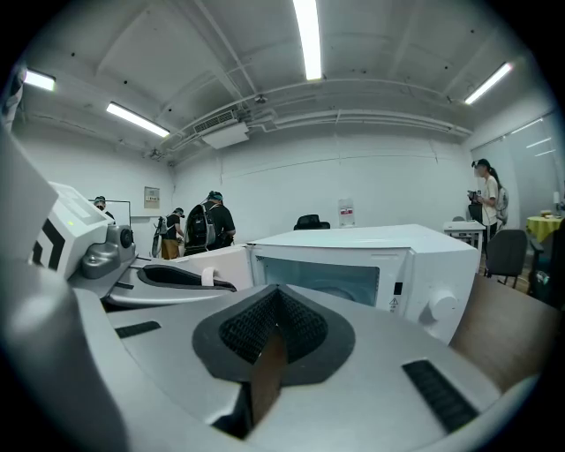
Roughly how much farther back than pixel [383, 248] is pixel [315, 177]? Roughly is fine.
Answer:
About 2.2m.
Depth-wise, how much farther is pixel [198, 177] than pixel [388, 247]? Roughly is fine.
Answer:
2.8m, approximately.
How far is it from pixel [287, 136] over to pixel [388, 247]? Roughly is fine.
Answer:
Roughly 2.9m.
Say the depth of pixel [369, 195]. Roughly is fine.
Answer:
Looks like 2.1m.
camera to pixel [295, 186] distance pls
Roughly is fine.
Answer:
Somewhere near 2.5m.
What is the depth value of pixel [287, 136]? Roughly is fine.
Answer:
I'd estimate 2.5m.
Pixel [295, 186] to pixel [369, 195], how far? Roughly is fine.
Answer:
Roughly 1.4m.
